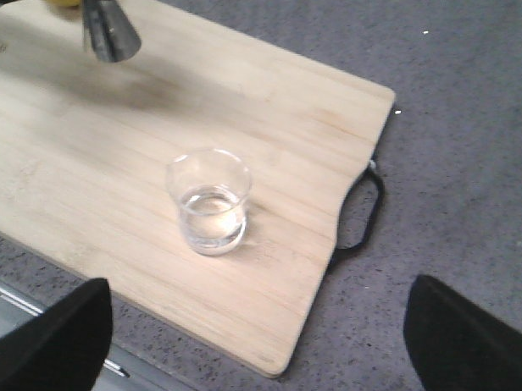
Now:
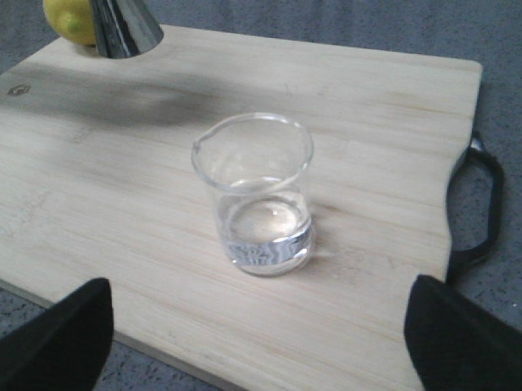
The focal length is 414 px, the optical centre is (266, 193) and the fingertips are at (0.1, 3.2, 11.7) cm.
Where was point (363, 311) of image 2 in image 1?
[270, 287]
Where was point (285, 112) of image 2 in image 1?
[237, 114]
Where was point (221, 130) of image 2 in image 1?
[188, 157]
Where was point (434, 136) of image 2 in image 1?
[344, 156]
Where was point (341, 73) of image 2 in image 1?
[287, 81]
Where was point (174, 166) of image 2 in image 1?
[143, 152]
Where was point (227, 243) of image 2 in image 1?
[183, 229]
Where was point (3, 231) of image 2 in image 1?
[4, 194]
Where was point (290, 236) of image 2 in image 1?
[229, 234]
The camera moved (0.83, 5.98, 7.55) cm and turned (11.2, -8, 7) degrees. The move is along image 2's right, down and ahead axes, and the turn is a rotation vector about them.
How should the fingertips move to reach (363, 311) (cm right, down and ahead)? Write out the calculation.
Same point in image 1: (270, 287)
Lens distortion: small
With the camera's turn undone = (270, 287) rotated by (-11.2, 8, -7) degrees = (348, 374)
Shift in y = 374 - 311 = 63 px
Pixels from centre = 374 - 193 = 181 px
Depth = (focal length · move down - pixels from centre · move ahead) / shift = (414 · 5.98 - 181 · 7.55) / 63 = (2475.72 - 1366.55) / 63 = 1109.17 / 63 = 17.6 cm
Right of the camera = (x - centre x) · depth / focal length = (363 - 266) · 17.6 / 414 = 4.1 cm
Down from the camera = (y - centre y) · depth / focal length = (311 - 193) · 17.6 / 414 = 5.0 cm
Offset = (right, down, depth) - fingertips = (4.1, 5.0, 17.6) - (0.1, 3.2, 11.7) = (4.0, 1.8, 5.9) cm
Between the fingers? no
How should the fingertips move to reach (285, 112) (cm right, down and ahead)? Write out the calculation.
Same point in image 1: (237, 114)
Lens distortion: small
With the camera's turn undone = (237, 114) rotated by (-11.2, 8, -7) degrees = (291, 196)
Shift in y = 196 - 112 = 84 px
Pixels from centre = 196 - 193 = 3 px
Depth = (focal length · move down - pixels from centre · move ahead) / shift = (414 · 5.98 - 3 · 7.55) / 84 = (2475.72 - 22.65) / 84 = 2453.07 / 84 = 29.2 cm
Right of the camera = (x - centre x) · depth / focal length = (285 - 266) · 29.2 / 414 = 1.3 cm
Down from the camera = (y - centre y) · depth / focal length = (112 - 193) · 29.2 / 414 = -5.7 cm
Offset = (right, down, depth) - fingertips = (1.3, -5.7, 29.2) - (0.1, 3.2, 11.7) = (1.2, -8.9, 17.5) cm
Between the fingers? no
